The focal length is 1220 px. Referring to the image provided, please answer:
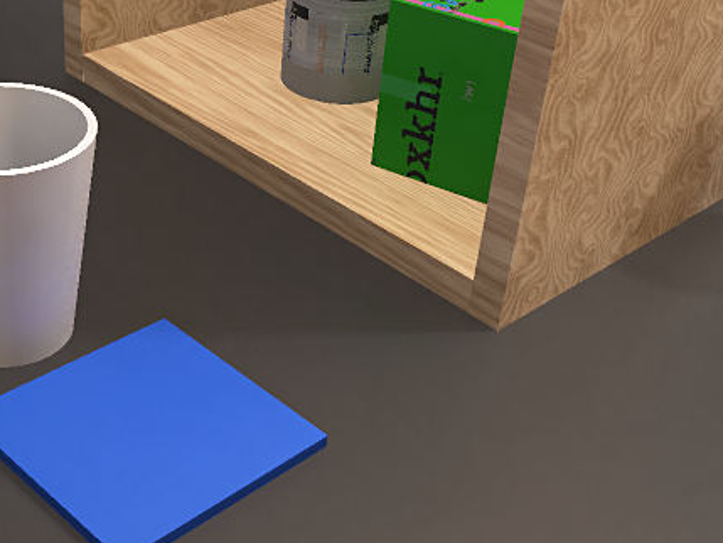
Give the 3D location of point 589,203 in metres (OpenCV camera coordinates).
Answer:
(0.086, -0.026, 0.465)

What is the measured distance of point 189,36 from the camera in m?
0.62

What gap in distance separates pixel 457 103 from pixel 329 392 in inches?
5.54

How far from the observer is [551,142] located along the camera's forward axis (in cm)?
42.2

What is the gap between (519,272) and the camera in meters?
0.45

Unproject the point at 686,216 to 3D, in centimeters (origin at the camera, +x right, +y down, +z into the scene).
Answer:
(14.3, -2.4, 54.1)

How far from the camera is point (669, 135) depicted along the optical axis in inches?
19.31

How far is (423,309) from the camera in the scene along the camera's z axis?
464 mm

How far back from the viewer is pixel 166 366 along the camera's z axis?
1.348 ft

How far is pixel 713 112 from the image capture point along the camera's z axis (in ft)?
1.68

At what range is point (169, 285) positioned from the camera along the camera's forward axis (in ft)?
1.51

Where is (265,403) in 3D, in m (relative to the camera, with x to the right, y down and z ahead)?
(-0.032, 0.044, 0.400)

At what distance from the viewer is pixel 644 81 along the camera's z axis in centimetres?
45.3
